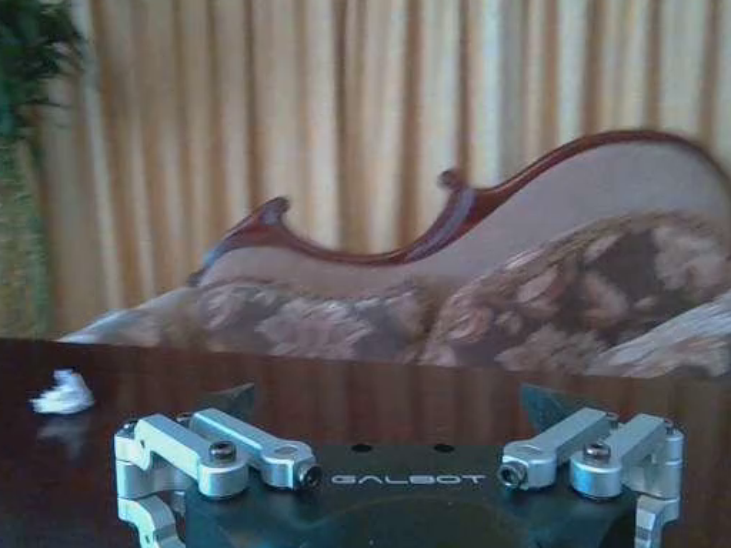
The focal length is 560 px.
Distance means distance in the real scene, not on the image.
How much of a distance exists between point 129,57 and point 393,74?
3.809 feet

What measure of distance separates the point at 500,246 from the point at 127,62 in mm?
1818

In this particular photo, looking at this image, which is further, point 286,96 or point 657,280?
point 286,96

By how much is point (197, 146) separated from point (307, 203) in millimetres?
548

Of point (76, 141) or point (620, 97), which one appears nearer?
point (620, 97)

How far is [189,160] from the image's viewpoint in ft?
7.998

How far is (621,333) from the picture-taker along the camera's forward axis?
1355 mm

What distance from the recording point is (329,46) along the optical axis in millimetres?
2202

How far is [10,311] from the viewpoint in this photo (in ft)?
6.622

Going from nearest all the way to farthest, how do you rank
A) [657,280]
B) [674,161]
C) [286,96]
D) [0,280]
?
1. [657,280]
2. [674,161]
3. [0,280]
4. [286,96]

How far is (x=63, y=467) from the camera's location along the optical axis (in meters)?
0.406

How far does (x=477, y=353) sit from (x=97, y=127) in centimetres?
200.8

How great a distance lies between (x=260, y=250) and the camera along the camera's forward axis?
182.9cm

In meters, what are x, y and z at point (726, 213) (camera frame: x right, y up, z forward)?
(0.987, 0.167, 1.522)

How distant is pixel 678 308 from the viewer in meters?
1.320

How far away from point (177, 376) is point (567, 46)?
1990 millimetres

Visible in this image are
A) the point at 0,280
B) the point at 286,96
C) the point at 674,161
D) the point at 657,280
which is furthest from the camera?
the point at 286,96

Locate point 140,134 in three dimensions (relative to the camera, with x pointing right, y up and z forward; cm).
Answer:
(-99.5, 61.7, 245.0)

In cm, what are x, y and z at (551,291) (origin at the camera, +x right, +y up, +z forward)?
(47.2, -4.5, 141.7)

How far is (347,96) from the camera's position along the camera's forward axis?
2241 mm

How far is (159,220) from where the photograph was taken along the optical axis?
2.512 meters

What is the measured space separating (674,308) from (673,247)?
148 millimetres

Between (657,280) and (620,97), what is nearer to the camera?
(657,280)
